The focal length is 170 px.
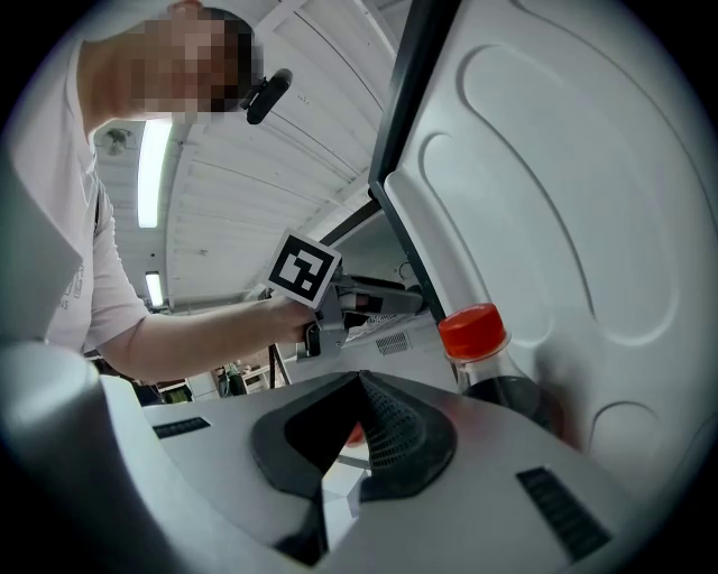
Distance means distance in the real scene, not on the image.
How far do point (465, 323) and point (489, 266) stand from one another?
49mm

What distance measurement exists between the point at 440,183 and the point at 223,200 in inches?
95.53

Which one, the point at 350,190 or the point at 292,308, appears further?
the point at 350,190

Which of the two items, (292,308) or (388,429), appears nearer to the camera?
(388,429)

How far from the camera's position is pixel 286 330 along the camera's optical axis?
19.5 centimetres

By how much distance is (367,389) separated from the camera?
91mm

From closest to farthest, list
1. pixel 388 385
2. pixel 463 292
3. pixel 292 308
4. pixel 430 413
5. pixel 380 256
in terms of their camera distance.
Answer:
pixel 430 413
pixel 388 385
pixel 463 292
pixel 292 308
pixel 380 256

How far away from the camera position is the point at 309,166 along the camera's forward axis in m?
1.706

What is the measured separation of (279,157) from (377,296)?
2.051 metres

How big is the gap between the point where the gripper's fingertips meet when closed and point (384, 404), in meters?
0.038

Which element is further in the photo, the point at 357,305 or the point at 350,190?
the point at 350,190

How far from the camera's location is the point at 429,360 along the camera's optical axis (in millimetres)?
387

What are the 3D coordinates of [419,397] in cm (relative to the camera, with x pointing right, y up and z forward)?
(2.8, -5.2, 6.9)

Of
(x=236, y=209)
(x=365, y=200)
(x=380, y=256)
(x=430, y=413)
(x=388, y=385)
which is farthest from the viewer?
(x=365, y=200)

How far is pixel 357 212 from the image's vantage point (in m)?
0.237

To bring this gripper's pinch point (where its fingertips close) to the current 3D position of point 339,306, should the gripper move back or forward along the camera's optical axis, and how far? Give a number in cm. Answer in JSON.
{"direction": "forward", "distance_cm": 7.6}

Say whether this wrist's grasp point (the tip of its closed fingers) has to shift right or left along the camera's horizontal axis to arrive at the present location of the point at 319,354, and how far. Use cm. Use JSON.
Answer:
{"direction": "left", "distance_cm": 4.7}

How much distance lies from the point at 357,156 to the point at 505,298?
239.6cm

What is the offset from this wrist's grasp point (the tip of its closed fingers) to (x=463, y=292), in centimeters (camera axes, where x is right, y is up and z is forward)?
(7.9, 5.0, 0.0)

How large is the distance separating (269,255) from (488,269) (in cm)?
366.3

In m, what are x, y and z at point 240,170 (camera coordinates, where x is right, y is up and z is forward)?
(-1.255, 1.223, 1.353)

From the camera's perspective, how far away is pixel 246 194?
166.7cm

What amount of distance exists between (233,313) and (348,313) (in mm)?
156

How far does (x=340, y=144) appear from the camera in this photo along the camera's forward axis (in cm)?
156.7

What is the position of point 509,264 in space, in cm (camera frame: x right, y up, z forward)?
(7.8, 1.2, 7.1)

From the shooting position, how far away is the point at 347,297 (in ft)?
0.657

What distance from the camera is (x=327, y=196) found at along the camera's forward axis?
2.234 m
